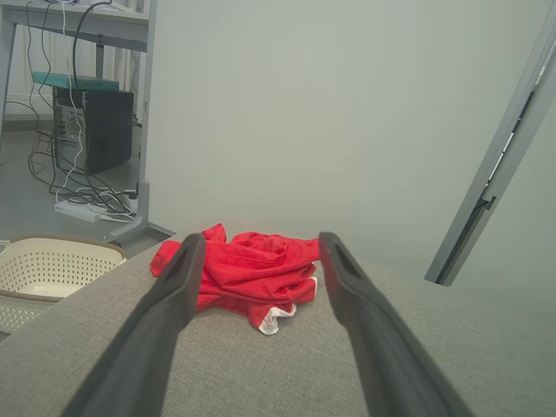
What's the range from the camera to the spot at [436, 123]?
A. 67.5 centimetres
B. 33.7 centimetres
A. 67.5 centimetres
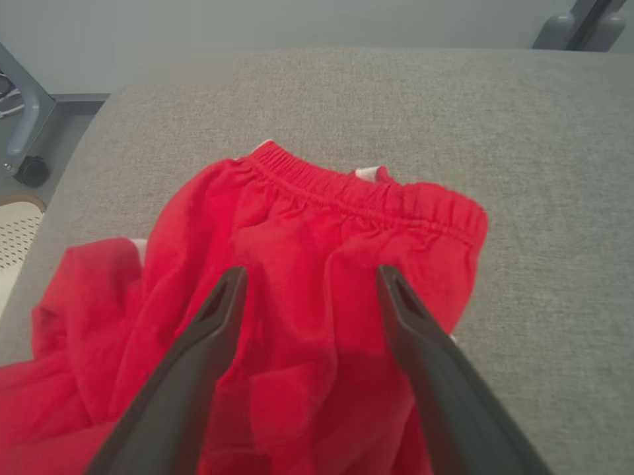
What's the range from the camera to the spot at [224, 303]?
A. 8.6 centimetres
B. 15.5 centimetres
A. 8.6 centimetres
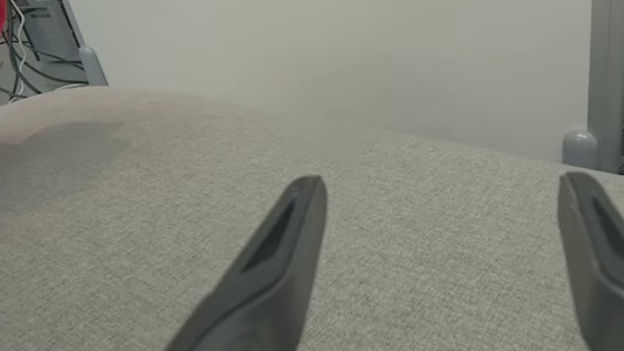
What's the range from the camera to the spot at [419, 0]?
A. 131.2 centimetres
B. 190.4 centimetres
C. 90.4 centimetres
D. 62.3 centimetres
D. 62.3 centimetres
